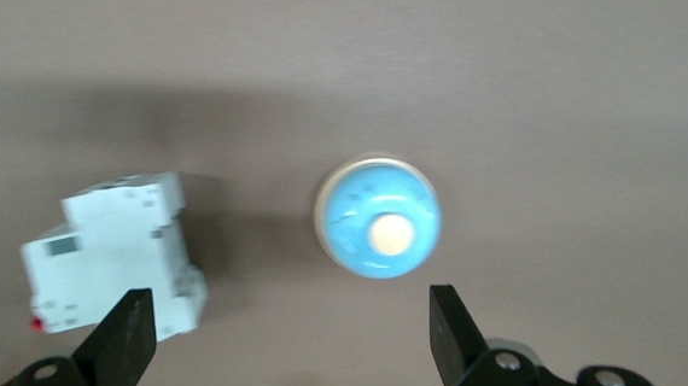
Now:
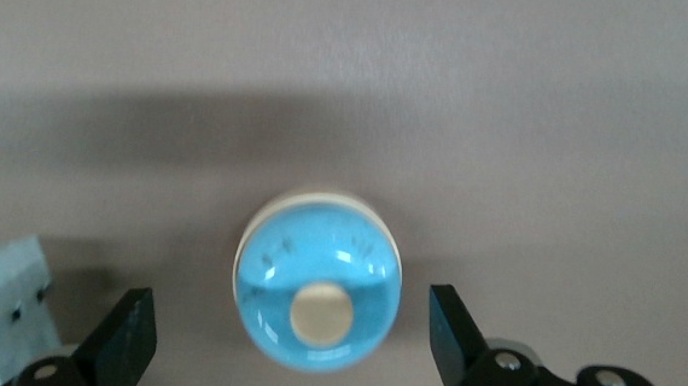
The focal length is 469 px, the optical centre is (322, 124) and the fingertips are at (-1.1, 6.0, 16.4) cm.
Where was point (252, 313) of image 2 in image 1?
[338, 232]
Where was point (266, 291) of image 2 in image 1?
[351, 217]
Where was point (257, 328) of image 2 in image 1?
[339, 243]
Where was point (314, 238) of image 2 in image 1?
[386, 185]
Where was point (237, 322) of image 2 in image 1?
[313, 245]
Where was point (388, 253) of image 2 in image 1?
[434, 201]
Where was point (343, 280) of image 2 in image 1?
[406, 213]
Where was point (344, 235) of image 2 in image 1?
[406, 186]
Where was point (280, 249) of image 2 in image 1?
[362, 190]
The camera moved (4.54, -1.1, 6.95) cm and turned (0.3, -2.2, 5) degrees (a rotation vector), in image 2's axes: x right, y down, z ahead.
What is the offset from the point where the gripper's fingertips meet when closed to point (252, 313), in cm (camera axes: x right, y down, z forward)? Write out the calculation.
Same point in image 1: (338, 232)
Lens distortion: small
With the camera's turn undone = (338, 232) rotated by (-0.3, 2.2, -5) degrees = (366, 232)
Disparity in x = 366 - 252 = 114 px
Pixels from centre = 366 - 322 = 44 px
Depth = (focal length * move right - pixels from centre * move ahead) / disparity = (469 * 4.54 - 44 * 6.95) / 114 = (2129.26 - 305.8) / 114 = 1823.46 / 114 = 16.0 cm
Right of the camera = (x - centre x) * depth / focal length = (252 - 322) * 16.0 / 469 = -2.4 cm
Down from the camera = (y - centre y) * depth / focal length = (313 - 124) * 16.0 / 469 = 6.4 cm
Offset = (right, down, depth) - fingertips = (-2.4, 6.4, 16.0) - (-1.1, 6.0, 16.4) = (-1.3, 0.4, -0.4) cm
Between the fingers? yes
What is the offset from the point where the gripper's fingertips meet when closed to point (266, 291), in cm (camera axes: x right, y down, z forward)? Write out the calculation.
Same point in image 1: (351, 217)
Lens distortion: small
With the camera's turn undone = (351, 217) rotated by (-0.3, 2.2, -5) degrees = (377, 216)
Disparity in x = 377 - 266 = 111 px
Pixels from centre = 377 - 322 = 55 px
Depth = (focal length * move right - pixels from centre * move ahead) / disparity = (469 * 4.54 - 55 * 6.95) / 111 = (2129.26 - 382.25) / 111 = 1747.01 / 111 = 15.7 cm
Right of the camera = (x - centre x) * depth / focal length = (266 - 322) * 15.7 / 469 = -1.9 cm
Down from the camera = (y - centre y) * depth / focal length = (291 - 124) * 15.7 / 469 = 5.6 cm
Offset = (right, down, depth) - fingertips = (-1.9, 5.6, 15.7) - (-1.1, 6.0, 16.4) = (-0.8, -0.4, -0.7) cm
Between the fingers? yes
